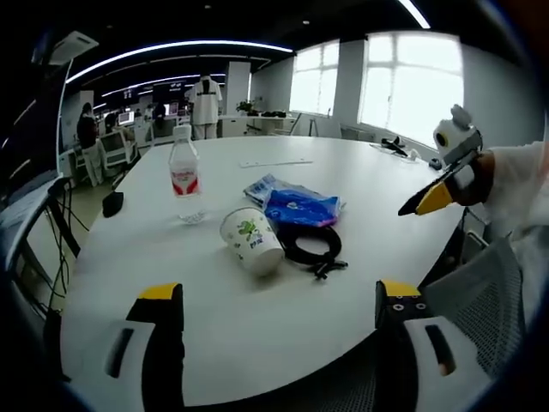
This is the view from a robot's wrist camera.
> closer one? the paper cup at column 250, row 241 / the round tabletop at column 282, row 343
The round tabletop is closest.
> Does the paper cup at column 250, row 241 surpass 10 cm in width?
No.
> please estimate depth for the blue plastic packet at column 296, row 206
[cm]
Around 34 cm.
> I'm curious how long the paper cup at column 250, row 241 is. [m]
Somewhere around 0.10 m.
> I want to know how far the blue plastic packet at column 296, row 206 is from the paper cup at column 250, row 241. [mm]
Around 146 mm.
